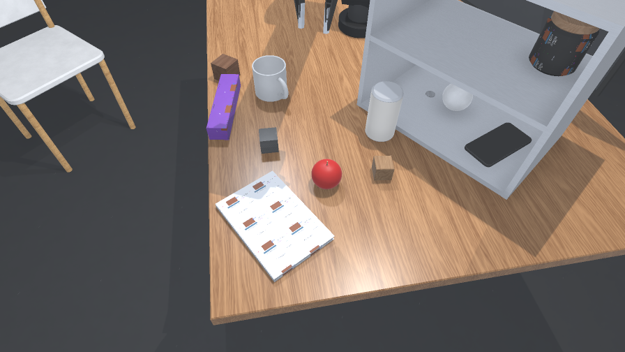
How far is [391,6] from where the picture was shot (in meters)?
0.80

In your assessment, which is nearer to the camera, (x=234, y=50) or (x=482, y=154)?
(x=482, y=154)

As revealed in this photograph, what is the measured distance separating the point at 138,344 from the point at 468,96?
138.0 centimetres

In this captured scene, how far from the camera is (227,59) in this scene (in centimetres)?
98.6

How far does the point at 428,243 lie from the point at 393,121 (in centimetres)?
26.9

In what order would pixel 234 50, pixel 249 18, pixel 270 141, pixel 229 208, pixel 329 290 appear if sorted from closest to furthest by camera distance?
pixel 329 290 → pixel 229 208 → pixel 270 141 → pixel 234 50 → pixel 249 18

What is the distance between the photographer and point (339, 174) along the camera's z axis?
76.2 cm

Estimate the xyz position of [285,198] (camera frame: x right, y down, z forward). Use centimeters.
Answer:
(-5.2, 4.4, 76.3)

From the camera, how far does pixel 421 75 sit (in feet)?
3.32

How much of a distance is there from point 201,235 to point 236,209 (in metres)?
1.05

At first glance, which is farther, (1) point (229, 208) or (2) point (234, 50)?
(2) point (234, 50)

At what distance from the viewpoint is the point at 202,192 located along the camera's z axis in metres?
1.86

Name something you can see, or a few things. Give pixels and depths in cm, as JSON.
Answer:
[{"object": "block", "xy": [224, 66], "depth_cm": 96.8}, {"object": "box", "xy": [224, 107], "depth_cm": 88.9}, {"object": "jar", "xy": [562, 45], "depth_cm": 67.2}, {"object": "can", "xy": [383, 110], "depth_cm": 80.2}]

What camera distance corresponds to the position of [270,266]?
0.67 metres

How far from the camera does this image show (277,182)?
788 mm

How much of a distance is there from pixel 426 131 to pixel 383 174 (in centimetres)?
17.4

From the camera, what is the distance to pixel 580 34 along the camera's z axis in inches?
25.74

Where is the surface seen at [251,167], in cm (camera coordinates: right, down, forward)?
(-12.9, -1.8, 82.7)
